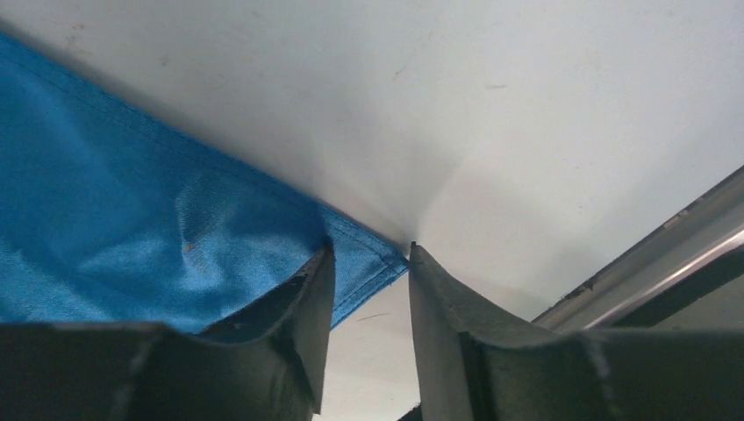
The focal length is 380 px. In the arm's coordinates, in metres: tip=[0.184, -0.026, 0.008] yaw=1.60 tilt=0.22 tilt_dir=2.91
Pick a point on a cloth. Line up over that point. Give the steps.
Cloth: at (153, 232)
Where the gripper would land: (371, 251)
Offset right in the picture ≈ -0.079 m
Offset up in the picture ≈ 0.015 m
Picture right, in the arm's axes = (cos(yaw), sin(yaw)) = (cos(1.60), sin(1.60)) = (-0.029, 1.000)
Picture up, in the arm's axes = (-sin(yaw), cos(yaw)) = (-1.000, -0.029)
Move = offset right × picture right + offset up × picture up = -0.079 × (-0.029, 1.000) + 0.015 × (-1.000, -0.029) = (-0.013, -0.079) m
Goal = tip + move = (0.184, -0.026) + (-0.013, -0.079) = (0.171, -0.105) m
Length of the move = √((-0.013)² + (-0.079)²) = 0.080 m
Lined up before moving (within 0.02 m)? 0.080 ≥ 0.02, so no
